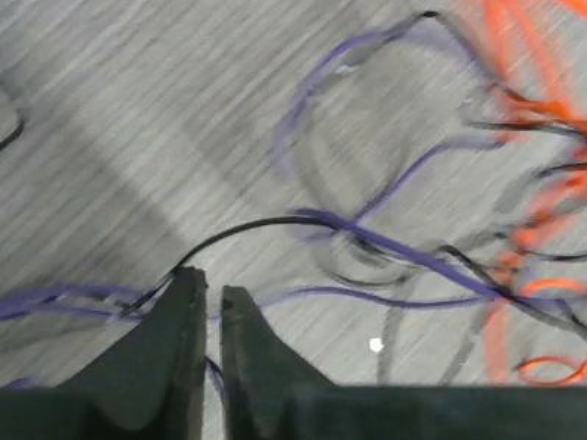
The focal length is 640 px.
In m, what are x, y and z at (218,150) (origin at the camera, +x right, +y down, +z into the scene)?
(-0.021, -0.019, 0.171)

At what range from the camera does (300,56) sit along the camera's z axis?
17.6 cm

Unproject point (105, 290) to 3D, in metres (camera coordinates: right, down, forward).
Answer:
(-0.051, 0.019, 0.166)

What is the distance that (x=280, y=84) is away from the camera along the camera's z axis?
175mm

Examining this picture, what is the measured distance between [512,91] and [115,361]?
0.165 meters

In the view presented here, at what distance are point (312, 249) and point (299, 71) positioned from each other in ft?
0.171

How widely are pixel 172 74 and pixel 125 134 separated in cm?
2.0

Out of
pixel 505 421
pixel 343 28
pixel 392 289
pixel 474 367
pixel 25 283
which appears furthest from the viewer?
pixel 474 367

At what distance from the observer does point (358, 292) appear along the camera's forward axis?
0.202 m

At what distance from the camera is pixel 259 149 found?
0.578ft

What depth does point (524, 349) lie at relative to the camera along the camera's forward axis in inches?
9.41

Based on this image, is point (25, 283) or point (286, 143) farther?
point (286, 143)

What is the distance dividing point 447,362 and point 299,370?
0.146 metres

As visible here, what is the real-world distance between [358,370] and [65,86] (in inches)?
4.95

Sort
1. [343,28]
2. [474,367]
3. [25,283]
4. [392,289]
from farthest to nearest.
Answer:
[474,367], [392,289], [343,28], [25,283]

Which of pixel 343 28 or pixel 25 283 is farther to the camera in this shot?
pixel 343 28

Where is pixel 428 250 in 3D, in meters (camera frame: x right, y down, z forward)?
(0.043, 0.010, 0.210)

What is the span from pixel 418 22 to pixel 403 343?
3.98 inches

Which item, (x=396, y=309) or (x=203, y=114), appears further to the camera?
(x=396, y=309)

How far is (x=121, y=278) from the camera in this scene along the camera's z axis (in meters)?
0.167

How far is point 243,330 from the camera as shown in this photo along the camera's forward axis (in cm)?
10.4

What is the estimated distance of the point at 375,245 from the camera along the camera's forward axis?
0.201m

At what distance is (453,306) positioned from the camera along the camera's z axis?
22.0 centimetres
